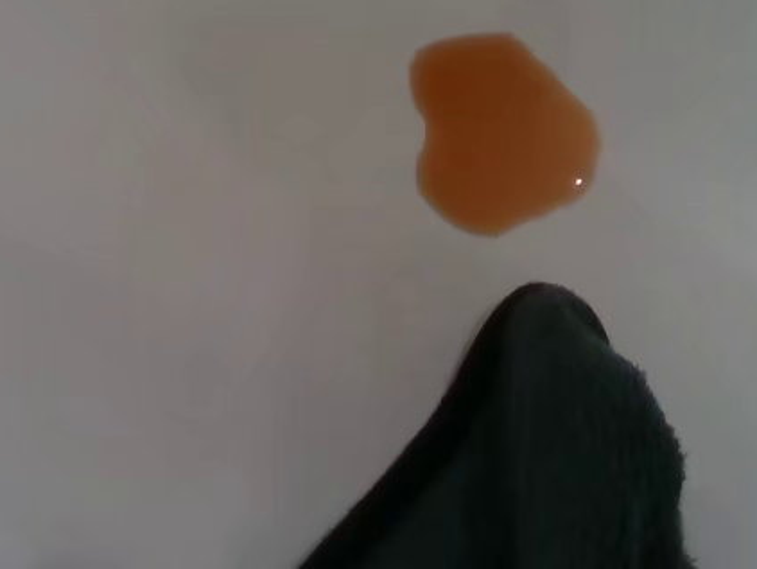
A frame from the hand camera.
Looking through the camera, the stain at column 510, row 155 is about 10.2 in away.
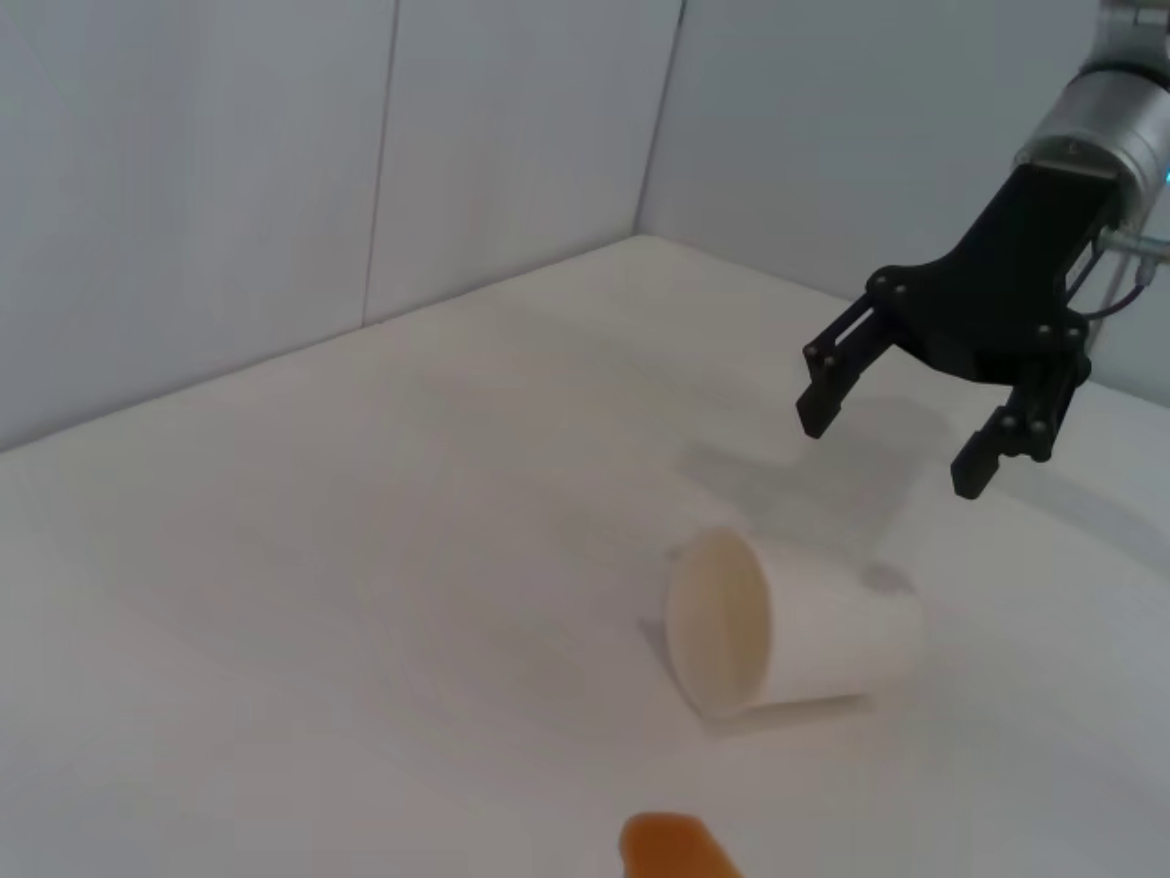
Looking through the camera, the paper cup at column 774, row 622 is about 16.4 in away.
